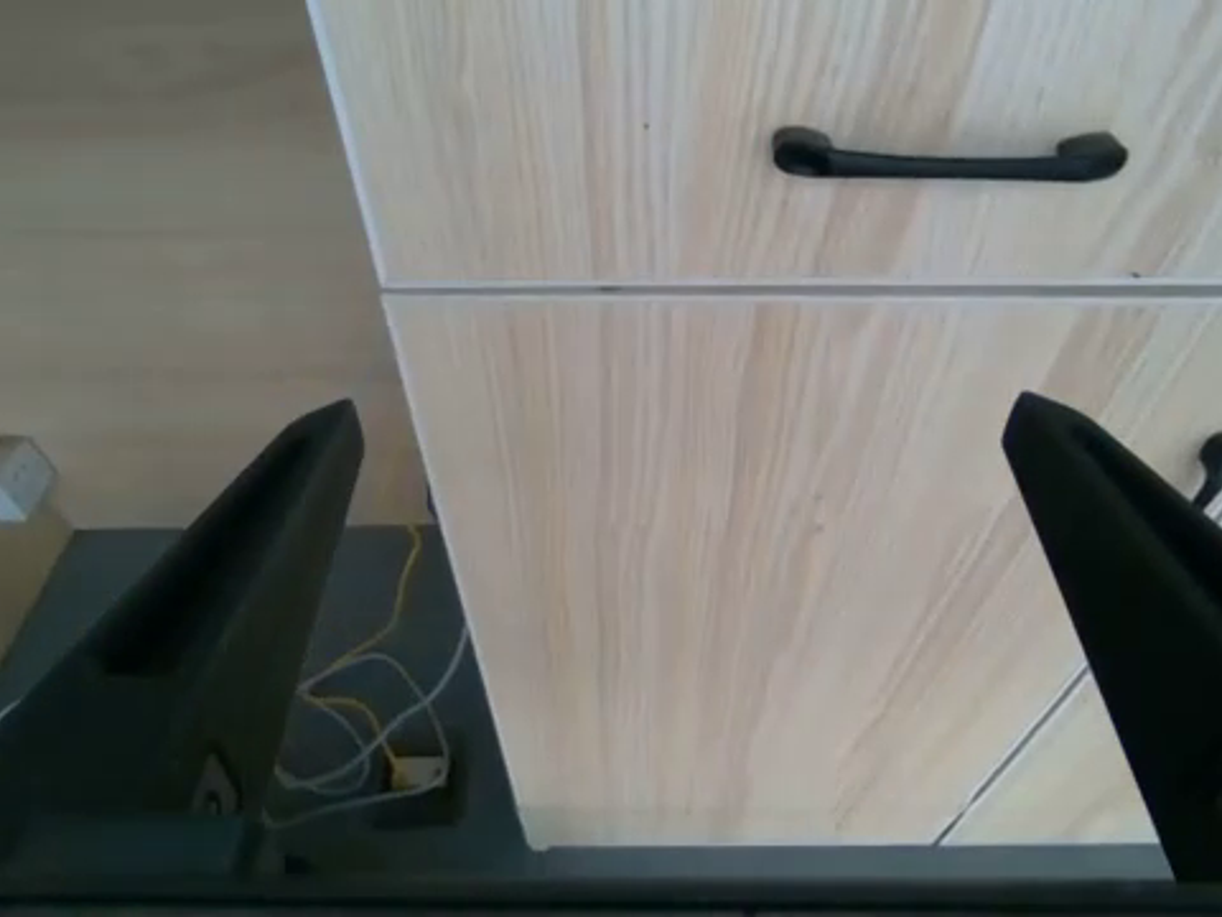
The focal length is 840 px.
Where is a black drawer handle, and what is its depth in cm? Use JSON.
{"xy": [953, 169], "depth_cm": 33.1}
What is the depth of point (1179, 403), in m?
0.444
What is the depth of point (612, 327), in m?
0.403
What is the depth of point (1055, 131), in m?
0.336
